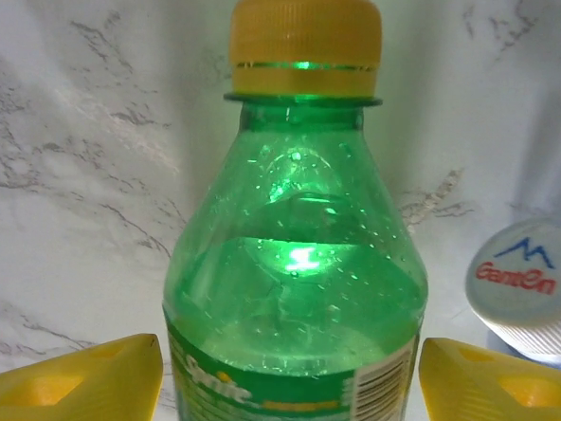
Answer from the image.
Looking at the point at [138, 256] and the point at [146, 17], what sits nearer the lens is the point at [146, 17].
The z-distance from the camera to the point at [469, 188] is 108 millimeters.
The direct distance between the point at [196, 19] and the point at [469, 188] works out to 89 millimeters.
In camera coordinates, the point at [143, 118] has a depth of 106 millimeters.
Comparing the point at [35, 292] with the point at [355, 405], the object at greater depth is the point at [35, 292].
The depth of the point at [196, 19] is 95 millimeters.
The 3D distance between the point at [35, 292] and the point at [355, 405] comes to 124 millimeters.
